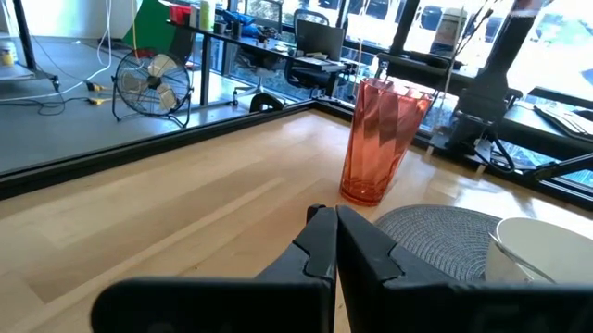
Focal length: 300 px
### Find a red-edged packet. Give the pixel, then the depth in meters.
red-edged packet not found

### Of the floor fan at [152, 83] and the point at [91, 173], which is a longer way from the camera?
the floor fan at [152, 83]

### Is the point at [76, 47] in excess of 7m from the lens?
no

